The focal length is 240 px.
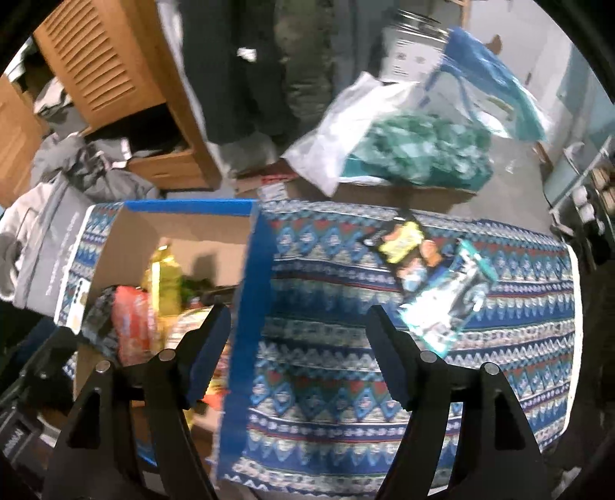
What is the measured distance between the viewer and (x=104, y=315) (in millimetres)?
215

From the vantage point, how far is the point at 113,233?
0.265 m

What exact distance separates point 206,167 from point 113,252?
22.83 inches

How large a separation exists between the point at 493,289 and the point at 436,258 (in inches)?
5.12

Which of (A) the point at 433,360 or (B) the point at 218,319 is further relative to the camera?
(B) the point at 218,319

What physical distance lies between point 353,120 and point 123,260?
0.457 meters

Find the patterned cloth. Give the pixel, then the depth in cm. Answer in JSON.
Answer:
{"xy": [346, 365], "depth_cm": 26.1}

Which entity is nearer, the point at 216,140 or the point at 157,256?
the point at 157,256

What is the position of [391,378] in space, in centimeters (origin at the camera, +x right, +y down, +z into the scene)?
(3.5, 4.8, 7.3)

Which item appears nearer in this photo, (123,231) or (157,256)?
(157,256)

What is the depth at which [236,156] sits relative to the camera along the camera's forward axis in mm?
677

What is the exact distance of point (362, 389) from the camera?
9.79 inches

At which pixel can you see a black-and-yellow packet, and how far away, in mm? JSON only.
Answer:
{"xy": [404, 246], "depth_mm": 286}

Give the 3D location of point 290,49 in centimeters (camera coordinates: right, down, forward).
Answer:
(-1.2, -32.8, 28.9)

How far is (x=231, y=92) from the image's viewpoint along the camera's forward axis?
0.394m

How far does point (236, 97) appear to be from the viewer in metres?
0.407

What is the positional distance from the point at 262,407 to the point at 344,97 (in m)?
0.499

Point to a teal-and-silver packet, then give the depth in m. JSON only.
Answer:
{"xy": [446, 303], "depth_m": 0.268}

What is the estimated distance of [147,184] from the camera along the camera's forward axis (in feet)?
2.589

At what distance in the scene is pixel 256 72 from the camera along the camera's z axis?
0.376 metres
